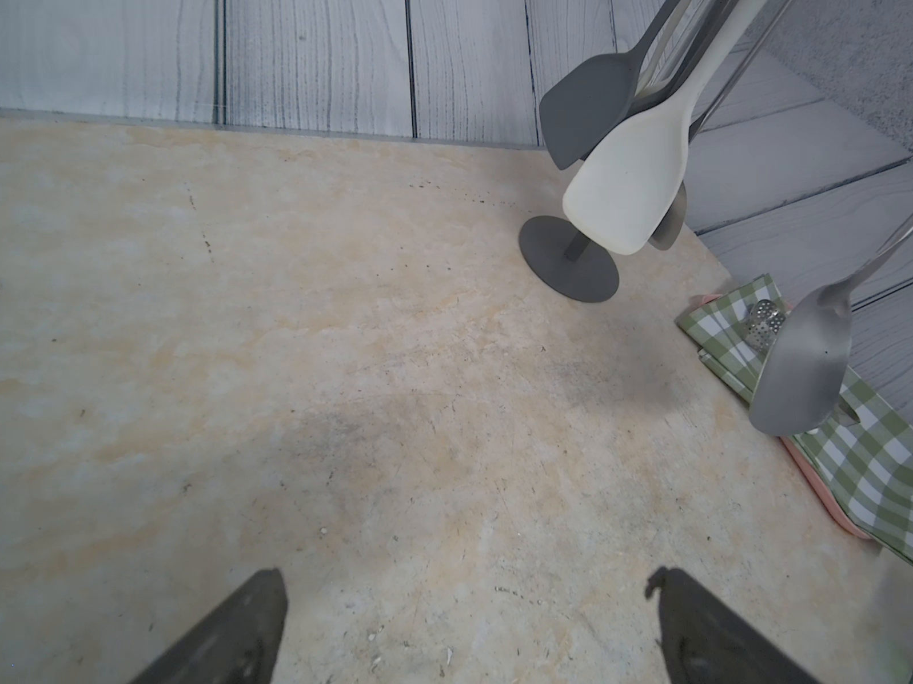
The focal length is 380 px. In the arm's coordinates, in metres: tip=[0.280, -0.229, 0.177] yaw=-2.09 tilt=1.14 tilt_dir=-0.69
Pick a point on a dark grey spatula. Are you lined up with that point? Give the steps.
Dark grey spatula: pixel (588, 101)
Where the gripper would land, going straight down: (362, 630)
Error right in the picture ≈ 0.124 m
Error up in the picture ≈ 0.365 m
Picture right, in the arm's axes = (cos(yaw), sin(yaw)) = (cos(-2.09), sin(-2.09)) = (-0.496, -0.868)
Picture up, in the arm's axes = (-sin(yaw), cos(yaw)) = (0.868, -0.496)
Move = error right × picture right + error up × picture up = 0.124 × (-0.496, -0.868) + 0.365 × (0.868, -0.496) = (0.255, -0.289) m
Goal = tip + move = (0.280, -0.229) + (0.255, -0.289) = (0.535, -0.518) m
Length of the move = √(0.255² + (-0.289)²) = 0.385 m
Lined up (within 0.02 m)? 0.385 ≥ 0.02, so no
